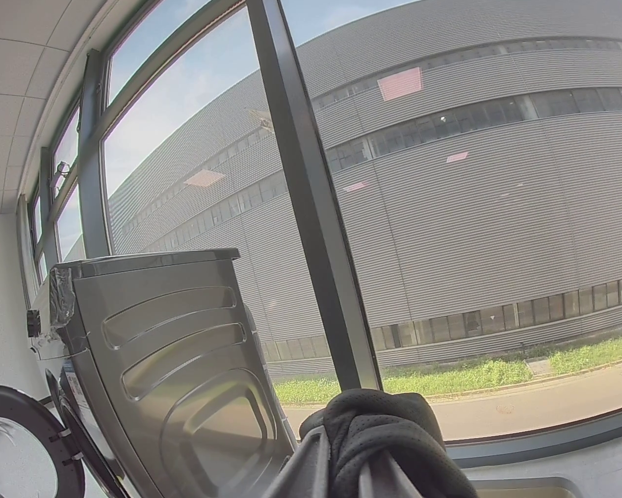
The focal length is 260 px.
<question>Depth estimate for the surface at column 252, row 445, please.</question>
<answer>It's 44.6 centimeters away.</answer>
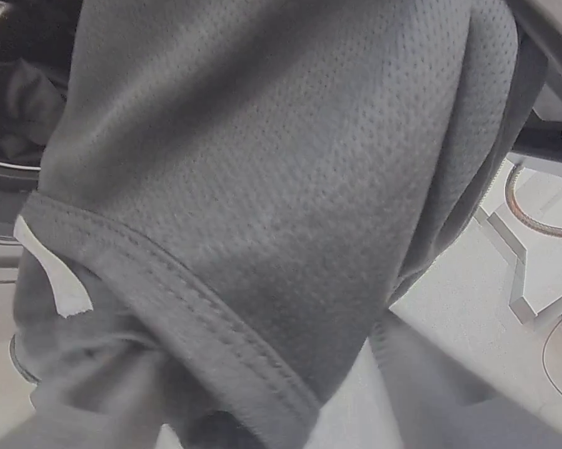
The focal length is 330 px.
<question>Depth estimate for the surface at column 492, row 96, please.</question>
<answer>It's 5.8 centimeters away.</answer>
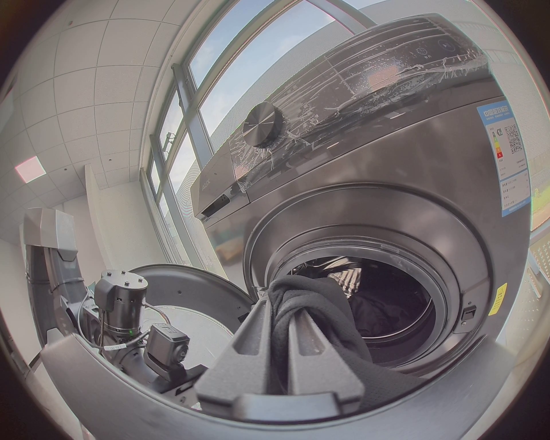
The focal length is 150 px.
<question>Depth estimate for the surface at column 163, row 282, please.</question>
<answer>It's 24.2 centimeters away.</answer>
